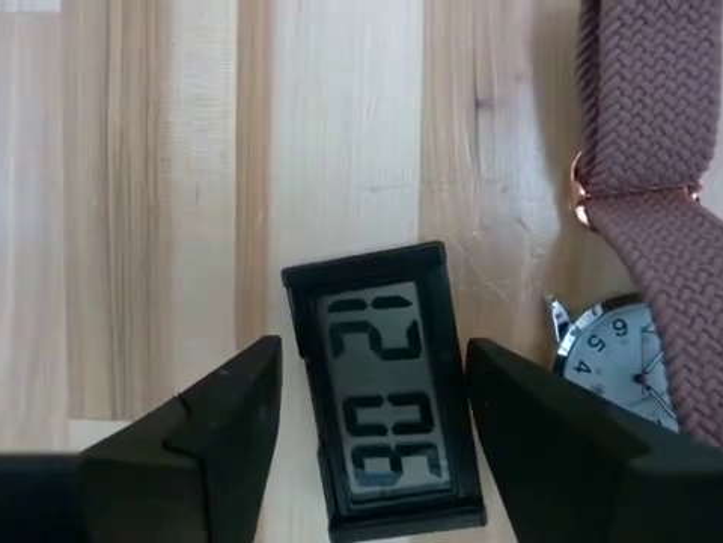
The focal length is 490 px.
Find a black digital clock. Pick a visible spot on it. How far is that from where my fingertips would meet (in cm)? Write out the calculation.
Where the fingertips would meet: at (377, 359), depth ≈ 10.9 cm
Black digital clock: at (383, 395), depth ≈ 10.5 cm
Ahead = object depth - fingertip depth = 10.5 - 10.9 = -0.4 cm
Right of the fingertips ≈ 0.1 cm
Down from the fingertips ≈ 0.7 cm
Distance = sqrt(ahead^2 + right^2 + down^2) = sqrt((-0.4)^2 + 0.1^2 + 0.7^2) = 0.8 cm
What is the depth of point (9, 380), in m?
0.124
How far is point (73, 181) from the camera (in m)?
0.119
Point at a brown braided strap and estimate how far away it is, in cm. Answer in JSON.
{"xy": [654, 196], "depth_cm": 9.9}
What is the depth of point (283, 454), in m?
0.120
